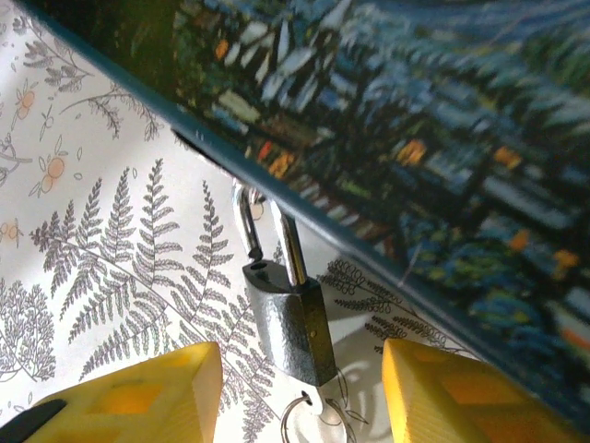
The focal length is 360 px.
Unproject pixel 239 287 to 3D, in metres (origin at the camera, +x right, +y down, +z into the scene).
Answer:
(-0.022, 0.025, 0.134)

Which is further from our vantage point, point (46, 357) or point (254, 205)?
point (46, 357)

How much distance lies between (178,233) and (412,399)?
11.1 cm

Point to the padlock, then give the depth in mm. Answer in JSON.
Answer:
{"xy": [293, 330], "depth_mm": 97}

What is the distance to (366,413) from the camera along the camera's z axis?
0.358 ft

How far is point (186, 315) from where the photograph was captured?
141 mm

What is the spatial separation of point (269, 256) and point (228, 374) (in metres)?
0.04

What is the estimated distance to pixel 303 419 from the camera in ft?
0.38

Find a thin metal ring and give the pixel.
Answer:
(309,423)

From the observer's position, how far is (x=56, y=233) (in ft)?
0.59

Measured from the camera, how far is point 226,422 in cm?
12.6

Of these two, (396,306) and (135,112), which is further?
(135,112)

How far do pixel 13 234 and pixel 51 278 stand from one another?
43 millimetres

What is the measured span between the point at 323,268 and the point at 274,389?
0.04m

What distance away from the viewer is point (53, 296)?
0.566ft

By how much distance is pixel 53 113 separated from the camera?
199 mm

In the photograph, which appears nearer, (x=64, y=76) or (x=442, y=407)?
(x=442, y=407)

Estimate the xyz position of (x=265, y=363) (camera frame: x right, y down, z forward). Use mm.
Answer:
(-11, 49, 125)

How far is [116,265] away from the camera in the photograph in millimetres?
160
